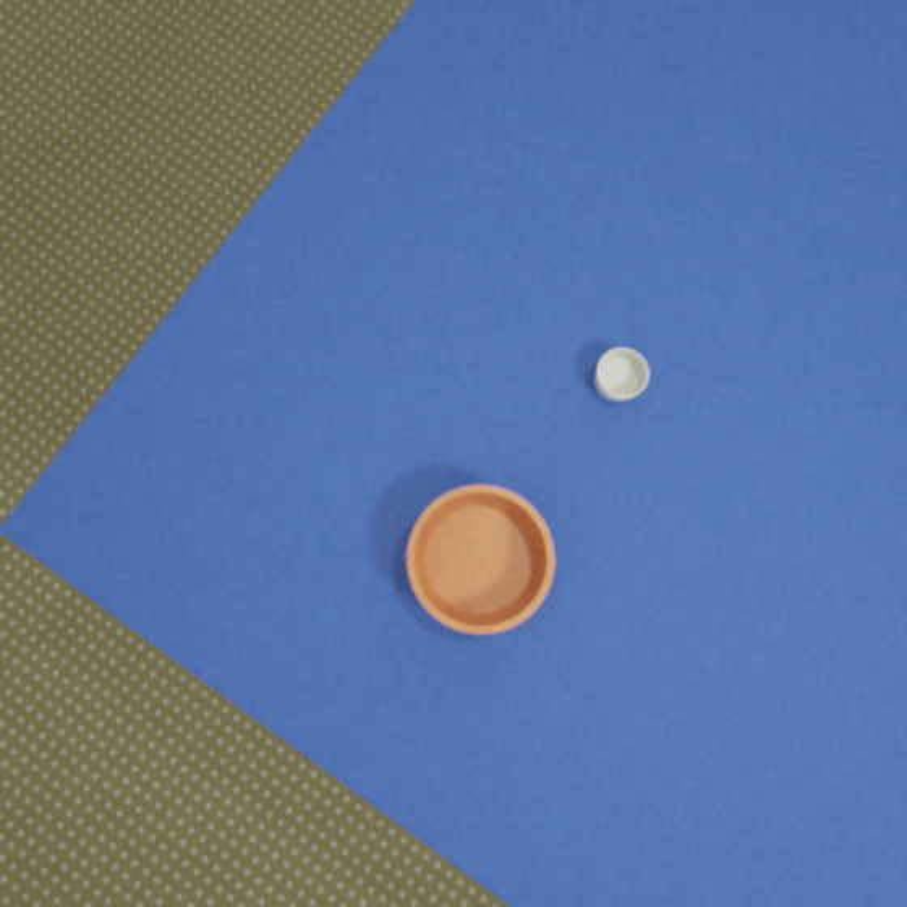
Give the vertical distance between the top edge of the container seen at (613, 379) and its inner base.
13 millimeters.
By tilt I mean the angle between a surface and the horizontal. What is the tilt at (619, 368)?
1 degree.
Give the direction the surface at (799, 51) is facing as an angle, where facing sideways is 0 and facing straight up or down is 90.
90 degrees.
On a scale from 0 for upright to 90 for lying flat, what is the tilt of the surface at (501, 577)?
90 degrees.
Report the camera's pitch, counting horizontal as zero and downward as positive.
80 degrees.
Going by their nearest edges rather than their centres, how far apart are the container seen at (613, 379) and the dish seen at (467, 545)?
92 millimeters.
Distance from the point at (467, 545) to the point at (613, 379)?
147 millimeters.
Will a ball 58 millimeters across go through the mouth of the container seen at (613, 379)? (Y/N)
N.
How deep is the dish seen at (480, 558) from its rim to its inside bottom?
27 millimeters.
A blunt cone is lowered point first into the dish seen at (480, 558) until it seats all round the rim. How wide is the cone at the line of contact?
80 millimeters.
